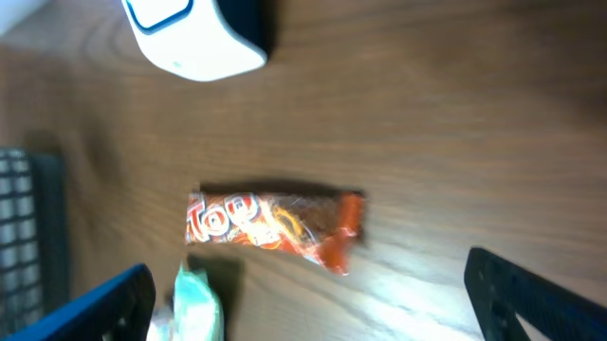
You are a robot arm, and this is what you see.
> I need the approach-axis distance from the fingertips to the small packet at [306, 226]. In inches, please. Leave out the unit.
3.9
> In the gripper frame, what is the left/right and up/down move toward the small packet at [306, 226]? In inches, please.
right: 0.1; down: 1.9
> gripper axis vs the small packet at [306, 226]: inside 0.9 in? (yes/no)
no
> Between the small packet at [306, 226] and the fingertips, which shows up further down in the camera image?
the fingertips
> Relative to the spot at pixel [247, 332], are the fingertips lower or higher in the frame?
higher
